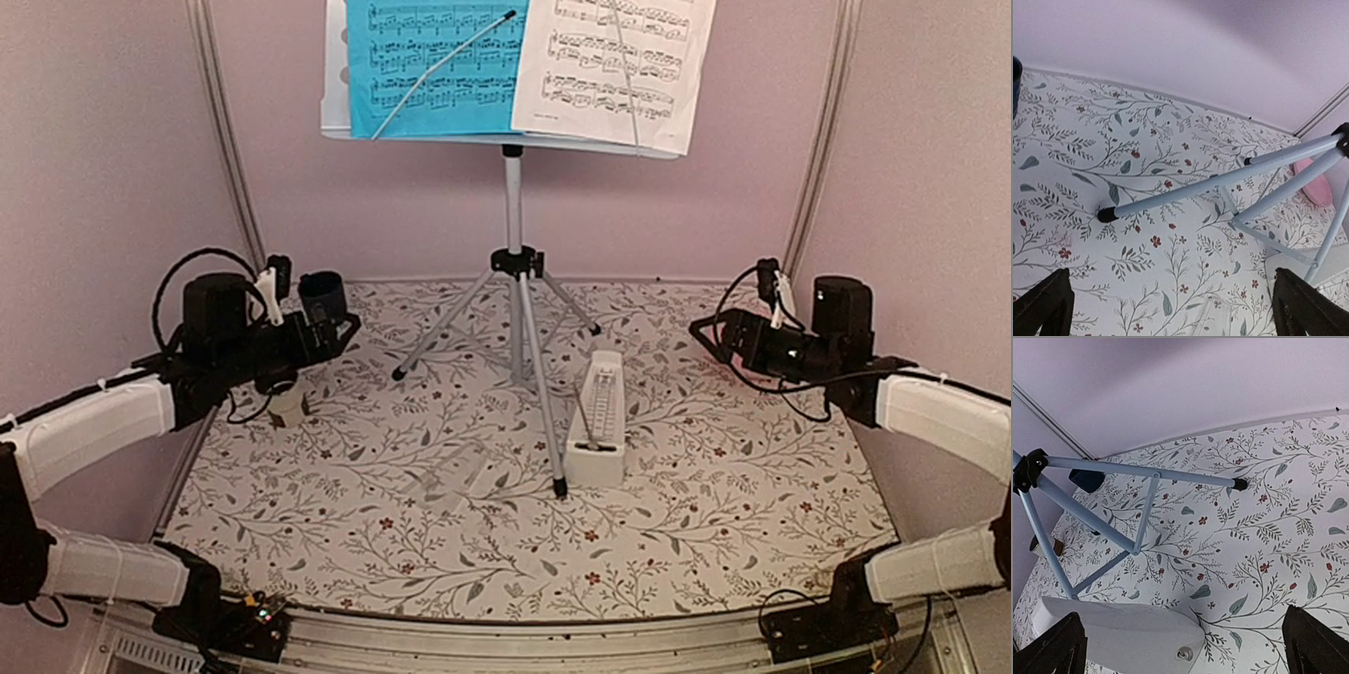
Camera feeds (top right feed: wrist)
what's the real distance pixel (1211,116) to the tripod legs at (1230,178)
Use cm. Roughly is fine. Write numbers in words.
thirty-seven centimetres

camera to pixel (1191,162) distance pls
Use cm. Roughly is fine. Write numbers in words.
forty-six centimetres

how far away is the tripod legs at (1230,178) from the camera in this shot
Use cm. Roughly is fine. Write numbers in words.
twenty-five centimetres

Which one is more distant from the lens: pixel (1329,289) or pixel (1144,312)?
pixel (1329,289)

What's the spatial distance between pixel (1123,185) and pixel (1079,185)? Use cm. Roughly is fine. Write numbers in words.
seven centimetres

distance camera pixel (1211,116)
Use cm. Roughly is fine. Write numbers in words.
sixty centimetres

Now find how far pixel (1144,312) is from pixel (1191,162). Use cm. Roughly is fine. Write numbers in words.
twenty-eight centimetres

